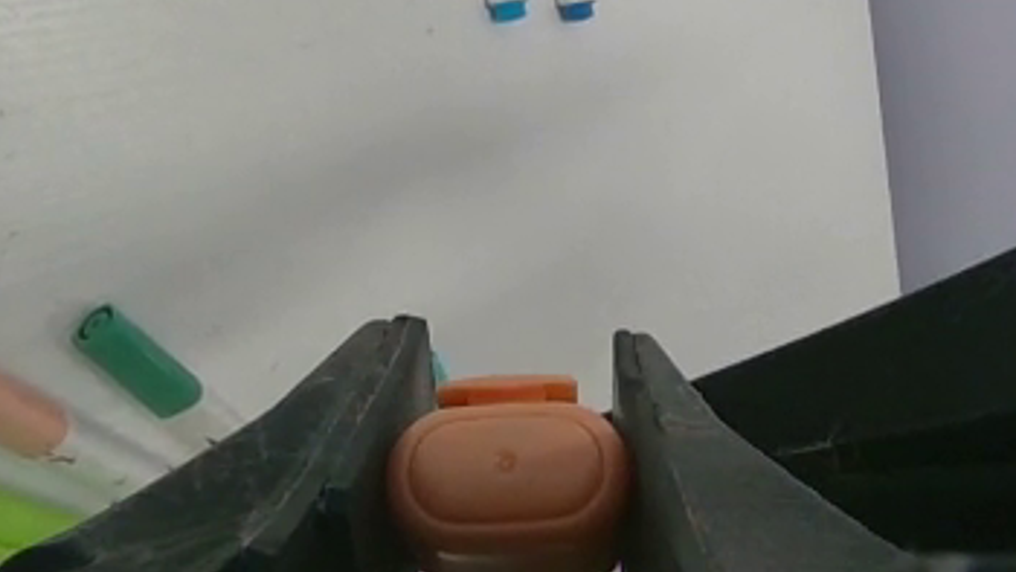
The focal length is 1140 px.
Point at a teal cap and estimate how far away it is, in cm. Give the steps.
Location: (114, 344)
Edges: (83, 317), (186, 405)
Apparent size = sqrt((186 - 83)^2 + (405 - 317)^2) = 135 px
Actual size: about 3.2 cm
Depth = focal length * actual size / apparent size = 1140 * 3.2 / 135 = 27.0 cm
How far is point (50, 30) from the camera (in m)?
0.25
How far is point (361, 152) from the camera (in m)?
0.33
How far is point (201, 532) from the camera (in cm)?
8.0
